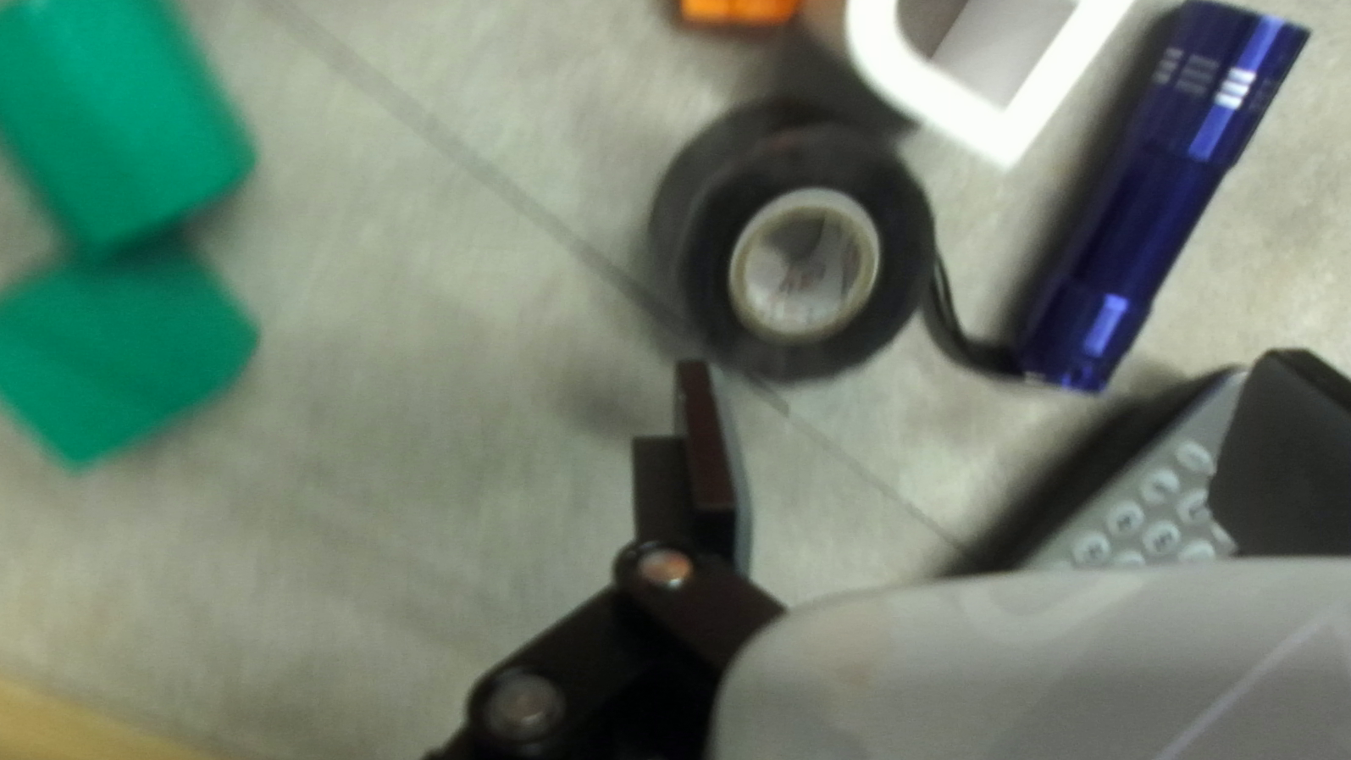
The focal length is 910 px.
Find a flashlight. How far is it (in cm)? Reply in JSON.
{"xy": [1161, 195], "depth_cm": 20.3}
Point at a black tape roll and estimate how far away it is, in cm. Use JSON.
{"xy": [899, 271], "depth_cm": 19.6}
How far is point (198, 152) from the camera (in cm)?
17.0
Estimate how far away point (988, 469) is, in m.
0.264
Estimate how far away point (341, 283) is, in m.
0.218
